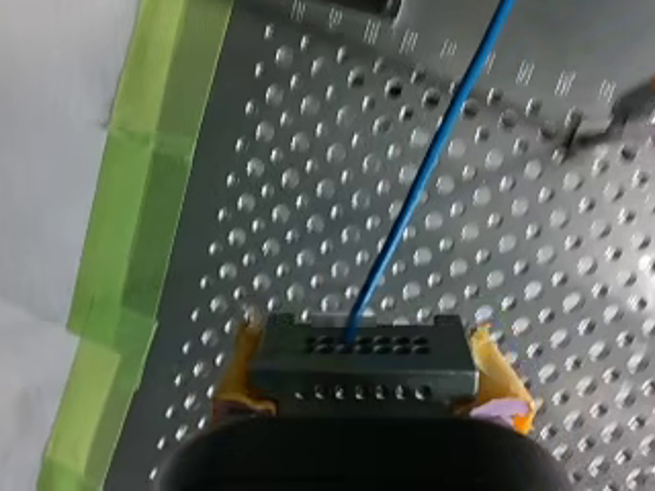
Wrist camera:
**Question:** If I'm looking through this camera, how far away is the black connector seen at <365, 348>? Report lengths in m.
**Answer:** 0.119 metres

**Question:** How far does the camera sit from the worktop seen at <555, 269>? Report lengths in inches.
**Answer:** 12.3 inches

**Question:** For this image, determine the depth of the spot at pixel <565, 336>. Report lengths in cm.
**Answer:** 31.7 centimetres

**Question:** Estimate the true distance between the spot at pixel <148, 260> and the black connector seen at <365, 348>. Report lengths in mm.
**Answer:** 256 millimetres

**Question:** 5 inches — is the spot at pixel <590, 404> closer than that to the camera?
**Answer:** No

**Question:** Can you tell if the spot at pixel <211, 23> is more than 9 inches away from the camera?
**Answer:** Yes

